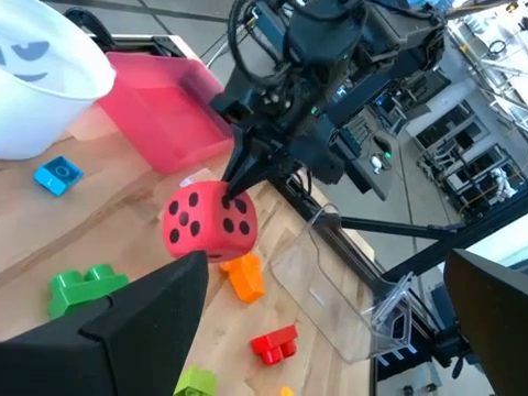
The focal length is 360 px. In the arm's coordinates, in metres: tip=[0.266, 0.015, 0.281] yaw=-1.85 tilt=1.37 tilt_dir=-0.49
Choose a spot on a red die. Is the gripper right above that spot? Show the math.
Red die: at (209, 224)
Going straight down, the gripper lands: below the image
Gap right in the image ≈ 0.040 m
Gap up in the image ≈ 0.206 m
Image right, in the arm's axes = (cos(yaw), sin(yaw)) = (cos(-1.85), sin(-1.85)) = (-0.276, -0.961)
Image up, in the arm's axes = (-sin(yaw), cos(yaw)) = (0.961, -0.276)
Move = gap right × image right + gap up × image up = 0.040 × (-0.276, -0.961) + 0.206 × (0.961, -0.276) = (0.187, -0.095) m
Goal = tip + move = (0.266, 0.015) + (0.187, -0.095) = (0.453, -0.080) m
Distance to move = √(0.187² + (-0.095)²) = 0.210 m
Lined up (within 0.02 m)? 0.210 ≥ 0.02, so no
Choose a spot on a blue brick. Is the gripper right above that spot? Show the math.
Blue brick: at (57, 175)
Going straight down, the gripper lands: below the image
Gap right in the image ≈ -0.104 m
Gap up in the image ≈ 0.245 m
Image right, in the arm's axes = (cos(yaw), sin(yaw)) = (cos(-1.85), sin(-1.85)) = (-0.276, -0.961)
Image up, in the arm's axes = (-sin(yaw), cos(yaw)) = (0.961, -0.276)
Move = gap right × image right + gap up × image up = -0.104 × (-0.276, -0.961) + 0.245 × (0.961, -0.276) = (0.264, 0.032) m
Goal = tip + move = (0.266, 0.015) + (0.264, 0.032) = (0.530, 0.047) m
Distance to move = √(0.264² + 0.032²) = 0.266 m
Lined up (within 0.02 m)? 0.266 ≥ 0.02, so no
